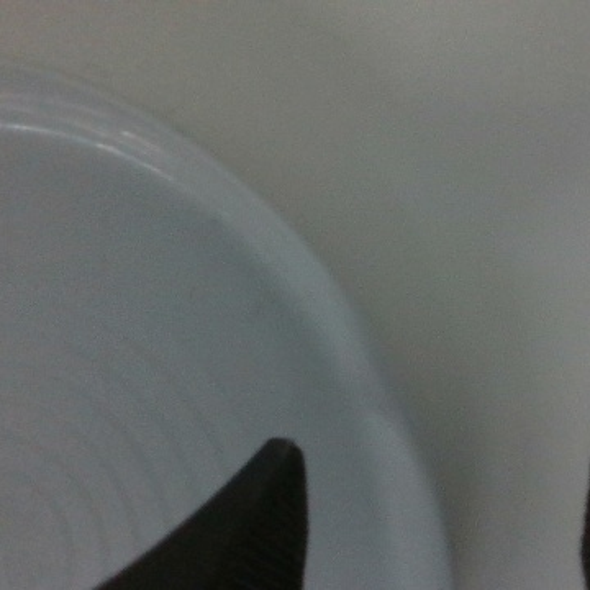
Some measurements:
Along the approach direction, how far must the gripper still advance to reach the grey bowl at pixel (77, 361)? No need to be exact.

approx. 5 centimeters

How far left or right of the fingertips is the grey bowl at pixel (77, 361)? No need to be exact.

8 centimeters to the left

